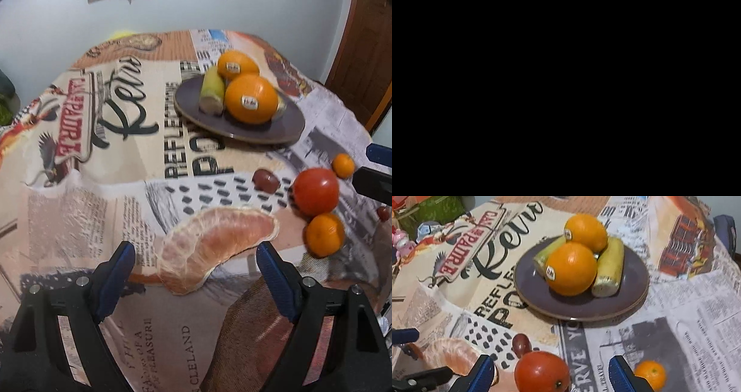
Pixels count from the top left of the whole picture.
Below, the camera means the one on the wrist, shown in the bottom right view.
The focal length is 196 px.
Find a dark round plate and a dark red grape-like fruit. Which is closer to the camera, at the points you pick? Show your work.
Dark round plate: pixel (631, 286), depth ≈ 24.9 cm
Dark red grape-like fruit: pixel (521, 343), depth ≈ 20.4 cm
Compare the depths: 20.4 < 24.9
Answer: dark red grape-like fruit
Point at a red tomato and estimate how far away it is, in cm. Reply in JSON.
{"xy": [541, 378], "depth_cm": 15.0}
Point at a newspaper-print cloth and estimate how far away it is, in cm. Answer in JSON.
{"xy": [713, 322], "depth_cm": 19.8}
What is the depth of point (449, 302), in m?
0.285
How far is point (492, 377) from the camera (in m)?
0.108
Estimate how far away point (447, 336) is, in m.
0.240
